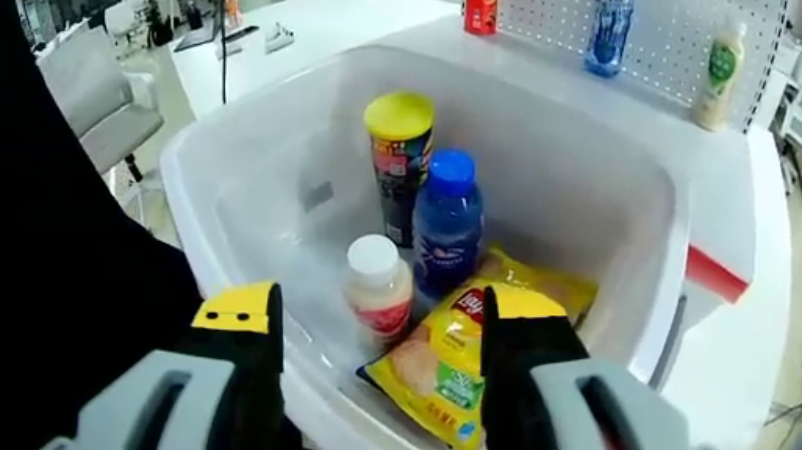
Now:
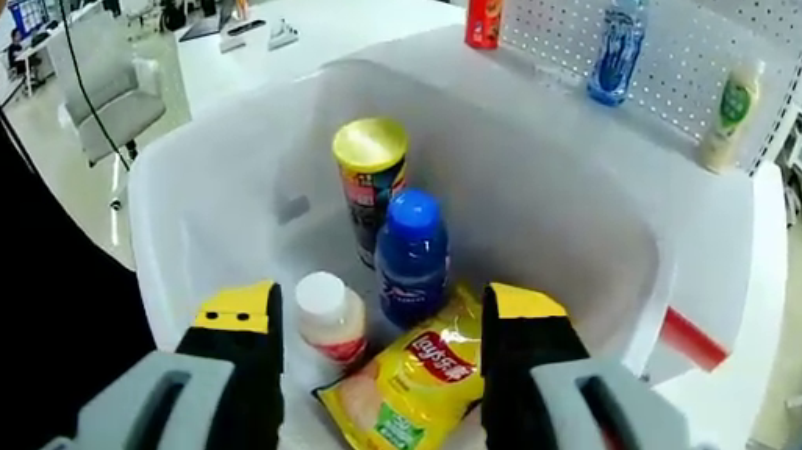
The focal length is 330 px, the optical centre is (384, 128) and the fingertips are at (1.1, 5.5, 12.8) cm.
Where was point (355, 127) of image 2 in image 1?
[385, 99]
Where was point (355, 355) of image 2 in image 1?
[402, 323]
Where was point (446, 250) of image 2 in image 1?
[480, 208]
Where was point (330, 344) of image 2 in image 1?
[380, 309]
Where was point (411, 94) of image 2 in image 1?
[429, 71]
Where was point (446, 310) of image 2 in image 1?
[484, 268]
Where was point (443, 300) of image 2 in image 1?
[479, 261]
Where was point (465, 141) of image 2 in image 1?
[485, 108]
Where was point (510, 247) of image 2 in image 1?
[534, 205]
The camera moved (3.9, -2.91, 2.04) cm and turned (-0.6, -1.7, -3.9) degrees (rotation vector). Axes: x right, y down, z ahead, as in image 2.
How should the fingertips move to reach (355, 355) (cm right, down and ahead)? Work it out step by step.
Same point in image 1: (402, 323)
Lens distortion: too large to triangulate
Depth ≈ 25.6 cm
Right of the camera ≈ -2.7 cm
Down from the camera ≈ 21.4 cm
Offset = (right, down, depth) − fingertips = (-2.7, 21.4, 25.6) − (1.1, 5.5, 12.8) = (-3.8, 15.9, 12.8) cm
Is that point where the fingertips would close? no
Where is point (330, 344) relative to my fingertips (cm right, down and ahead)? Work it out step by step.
Same point in image 1: (380, 309)
Lens distortion: too large to triangulate
Depth ≈ 22.0 cm
Right of the camera ≈ -4.3 cm
Down from the camera ≈ 17.3 cm
Offset = (right, down, depth) − fingertips = (-4.3, 17.3, 22.0) − (1.1, 5.5, 12.8) = (-5.4, 11.8, 9.2) cm
Is that point where the fingertips would close? no
